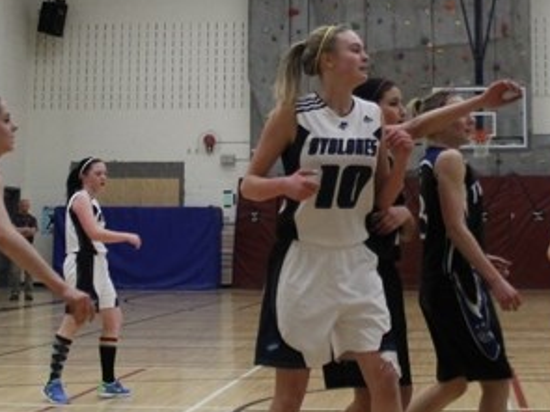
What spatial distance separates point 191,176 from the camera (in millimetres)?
21434

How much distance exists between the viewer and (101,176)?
23.6 ft

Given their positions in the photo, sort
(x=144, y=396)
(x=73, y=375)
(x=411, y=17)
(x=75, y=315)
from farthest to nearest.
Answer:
(x=411, y=17), (x=73, y=375), (x=144, y=396), (x=75, y=315)

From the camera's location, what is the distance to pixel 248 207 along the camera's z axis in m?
21.0

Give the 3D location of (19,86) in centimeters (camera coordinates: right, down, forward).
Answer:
(-563, -271, 2213)

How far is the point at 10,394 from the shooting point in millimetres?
7114

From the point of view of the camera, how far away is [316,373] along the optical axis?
26.7ft

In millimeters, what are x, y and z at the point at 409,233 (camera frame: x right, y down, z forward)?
(507, 106, 3428)

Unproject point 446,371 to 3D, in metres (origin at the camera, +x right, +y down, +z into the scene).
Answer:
(0.66, 0.65, 3.49)

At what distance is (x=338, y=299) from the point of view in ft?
9.89

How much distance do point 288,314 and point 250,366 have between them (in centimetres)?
532

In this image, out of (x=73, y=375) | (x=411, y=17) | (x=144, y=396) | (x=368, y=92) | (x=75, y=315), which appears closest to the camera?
(x=75, y=315)

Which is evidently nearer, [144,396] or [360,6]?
[144,396]

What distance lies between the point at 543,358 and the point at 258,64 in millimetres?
13644

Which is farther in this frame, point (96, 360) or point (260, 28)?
point (260, 28)

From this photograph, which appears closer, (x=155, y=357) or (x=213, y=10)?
(x=155, y=357)

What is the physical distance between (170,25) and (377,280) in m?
19.4

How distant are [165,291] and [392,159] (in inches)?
701

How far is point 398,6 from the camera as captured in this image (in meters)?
19.9

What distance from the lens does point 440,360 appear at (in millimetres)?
3502

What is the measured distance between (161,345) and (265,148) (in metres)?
7.34

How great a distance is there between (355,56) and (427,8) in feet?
56.9

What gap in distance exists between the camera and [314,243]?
308 centimetres
